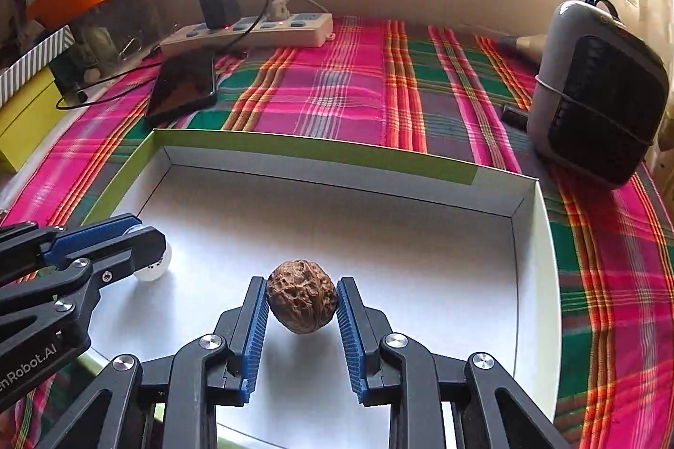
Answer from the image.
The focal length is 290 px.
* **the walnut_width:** 3cm.
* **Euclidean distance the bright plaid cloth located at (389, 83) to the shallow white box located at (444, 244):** 17cm.
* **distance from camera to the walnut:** 11cm.
